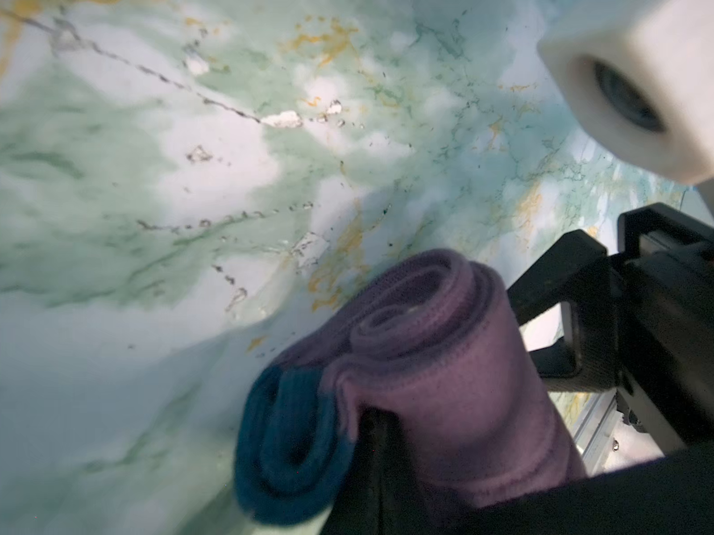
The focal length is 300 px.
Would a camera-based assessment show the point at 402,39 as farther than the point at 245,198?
Yes

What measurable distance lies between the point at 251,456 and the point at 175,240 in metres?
0.054

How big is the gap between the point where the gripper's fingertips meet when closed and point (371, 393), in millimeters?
24

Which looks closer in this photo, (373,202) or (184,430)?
(184,430)

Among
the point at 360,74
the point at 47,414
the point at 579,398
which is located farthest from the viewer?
the point at 579,398

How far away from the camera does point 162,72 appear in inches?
2.67

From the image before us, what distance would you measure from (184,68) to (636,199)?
1.221 ft

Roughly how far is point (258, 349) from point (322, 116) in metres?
0.067

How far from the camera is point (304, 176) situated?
0.089m

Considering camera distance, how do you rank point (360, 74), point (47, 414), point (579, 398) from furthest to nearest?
1. point (579, 398)
2. point (360, 74)
3. point (47, 414)

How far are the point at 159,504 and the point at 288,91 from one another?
0.105 m

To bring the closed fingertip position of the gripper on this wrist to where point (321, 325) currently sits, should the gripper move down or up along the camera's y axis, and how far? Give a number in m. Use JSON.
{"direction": "up", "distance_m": 0.028}

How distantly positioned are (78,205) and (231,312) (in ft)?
0.124

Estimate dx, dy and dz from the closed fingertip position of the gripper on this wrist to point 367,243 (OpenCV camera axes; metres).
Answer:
(-0.002, -0.053, 0.008)

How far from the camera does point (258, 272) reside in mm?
86

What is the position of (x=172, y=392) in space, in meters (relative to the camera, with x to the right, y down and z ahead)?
(-0.045, 0.028, 0.079)

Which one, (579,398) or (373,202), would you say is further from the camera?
(579,398)

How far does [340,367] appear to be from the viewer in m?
0.083

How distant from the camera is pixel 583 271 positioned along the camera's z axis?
0.328 ft

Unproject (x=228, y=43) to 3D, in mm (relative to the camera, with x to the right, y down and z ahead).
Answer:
(-32, -52, 74)

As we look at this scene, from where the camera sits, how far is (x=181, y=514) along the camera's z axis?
8.4 cm

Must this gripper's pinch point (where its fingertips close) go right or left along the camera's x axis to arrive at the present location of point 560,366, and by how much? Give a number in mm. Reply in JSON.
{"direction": "right", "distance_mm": 82}

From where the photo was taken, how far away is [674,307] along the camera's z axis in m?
0.078

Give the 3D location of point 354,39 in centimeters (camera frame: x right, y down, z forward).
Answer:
(-0.1, -6.8, 9.2)

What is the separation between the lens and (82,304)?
0.067 meters

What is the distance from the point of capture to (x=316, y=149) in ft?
0.294
